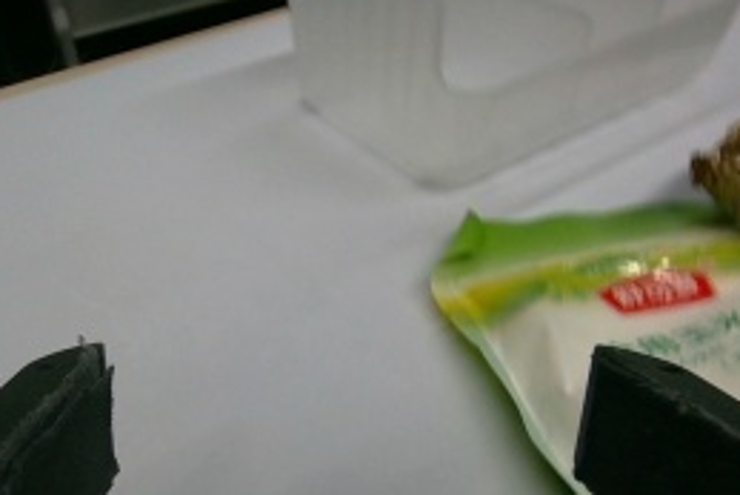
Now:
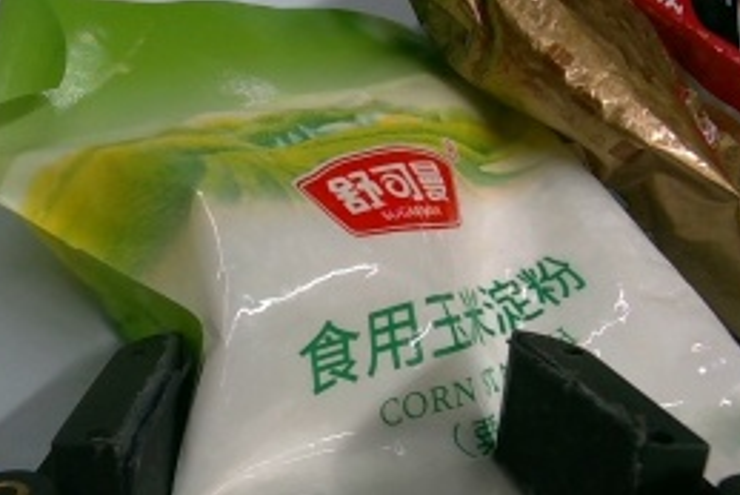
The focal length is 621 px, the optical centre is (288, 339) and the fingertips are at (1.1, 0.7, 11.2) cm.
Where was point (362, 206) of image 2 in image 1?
[630, 301]
